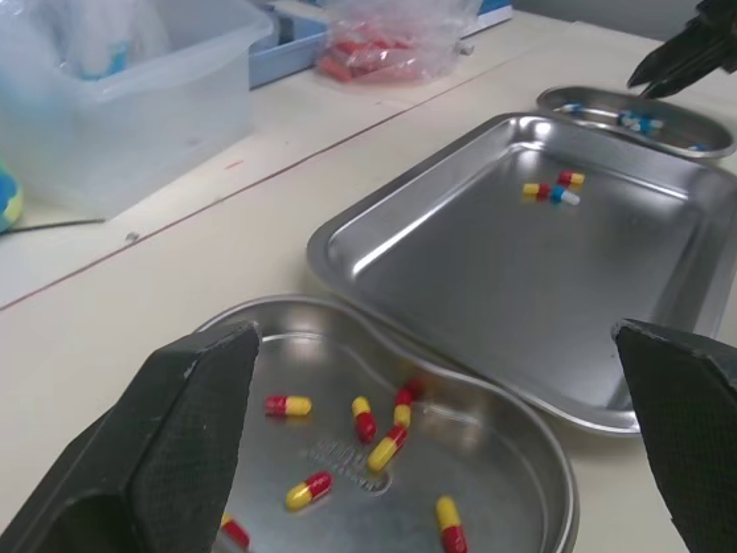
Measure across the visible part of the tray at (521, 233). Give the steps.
Real size ≈ 20.9 cm
Endpoints: (404, 175), (715, 330)
Apparent size = √((715 − 404)² + (330 − 175)²) = 347 px
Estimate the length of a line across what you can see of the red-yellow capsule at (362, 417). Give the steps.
Real size ≈ 2.0 cm
Endpoints: (356, 398), (370, 441)
Apparent size = √((370 − 356)² + (441 − 398)²) = 45 px
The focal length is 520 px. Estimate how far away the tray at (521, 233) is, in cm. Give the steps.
Depth = focal length × real size / apparent size = 520 × 20.9 / 347 = 31.3 cm
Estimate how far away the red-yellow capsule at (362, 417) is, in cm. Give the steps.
Depth = focal length × real size / apparent size = 520 × 2.0 / 45 = 23.1 cm
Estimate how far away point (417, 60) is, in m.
0.558
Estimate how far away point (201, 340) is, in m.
0.081
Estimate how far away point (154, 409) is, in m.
0.064
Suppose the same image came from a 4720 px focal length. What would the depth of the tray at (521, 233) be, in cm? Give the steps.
Depth = focal length × real size / apparent size = 4720 × 20.9 / 347 = 284.3 cm
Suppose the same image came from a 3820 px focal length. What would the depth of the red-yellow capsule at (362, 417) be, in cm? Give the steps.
Depth = focal length × real size / apparent size = 3820 × 2.0 / 45 = 169.8 cm
